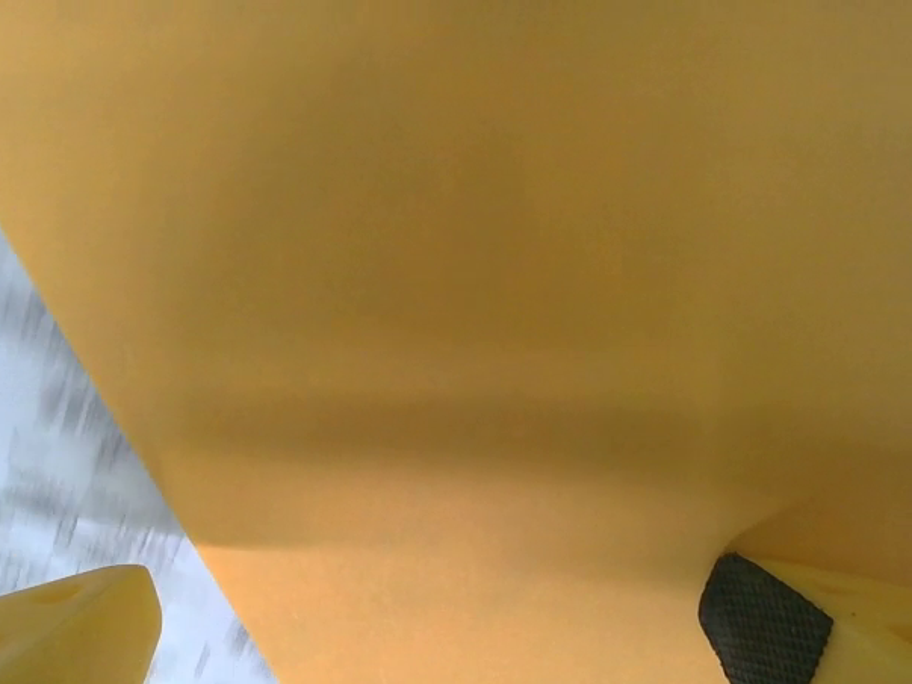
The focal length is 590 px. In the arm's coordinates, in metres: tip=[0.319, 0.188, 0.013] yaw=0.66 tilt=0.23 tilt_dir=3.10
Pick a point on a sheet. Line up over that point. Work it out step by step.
Sheet: at (443, 303)
Where the gripper would land: (445, 567)
Error right in the picture ≈ 0.000 m
Error up in the picture ≈ 0.044 m
Picture right, in the arm's axes = (cos(yaw), sin(yaw)) = (cos(0.66), sin(0.66)) = (0.790, 0.613)
Picture up, in the arm's axes = (-sin(yaw), cos(yaw)) = (-0.613, 0.790)
Move = error right · picture right + error up · picture up = 0.000 · (0.790, 0.613) + 0.044 · (-0.613, 0.790) = (-0.027, 0.035) m
Goal = tip + move = (0.319, 0.188) + (-0.027, 0.035) = (0.292, 0.223) m
Length of the move = √((-0.027)² + 0.035²) = 0.044 m
Lined up to begin with (within 0.02 m)? 0.044 ≥ 0.02, so no
